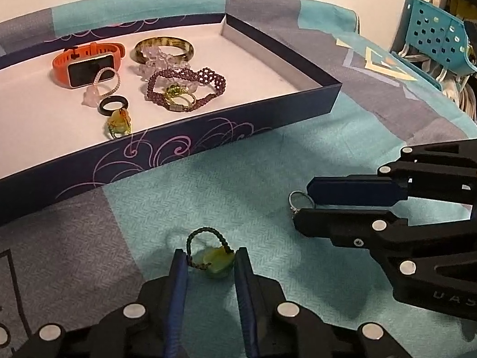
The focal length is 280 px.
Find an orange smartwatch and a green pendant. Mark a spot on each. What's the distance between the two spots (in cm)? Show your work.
Orange smartwatch: at (75, 67), depth ~ 19.8 cm
Green pendant: at (220, 261), depth ~ 12.6 cm
Difference across the image ~ 17.5 cm
Depth difference = 19.8 - 12.6 = 7.2 cm
Straight-line distance = sqrt(difference across the image**2 + depth difference**2) = sqrt(17.5**2 + 7.2**2) = 18.9 cm
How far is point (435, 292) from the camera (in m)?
0.070
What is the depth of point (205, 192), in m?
0.159
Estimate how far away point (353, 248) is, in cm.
14.4
